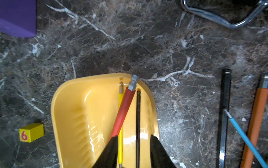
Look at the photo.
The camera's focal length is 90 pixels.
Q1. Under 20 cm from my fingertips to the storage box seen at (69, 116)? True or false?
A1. true

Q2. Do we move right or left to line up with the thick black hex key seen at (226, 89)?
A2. right

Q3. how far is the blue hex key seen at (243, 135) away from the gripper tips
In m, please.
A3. around 0.202 m

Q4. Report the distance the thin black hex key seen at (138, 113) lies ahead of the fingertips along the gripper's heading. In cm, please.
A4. around 8.7 cm

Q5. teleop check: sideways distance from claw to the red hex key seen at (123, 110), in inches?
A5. 0.6 in to the left

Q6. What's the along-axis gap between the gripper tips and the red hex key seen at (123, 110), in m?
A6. around 0.047 m

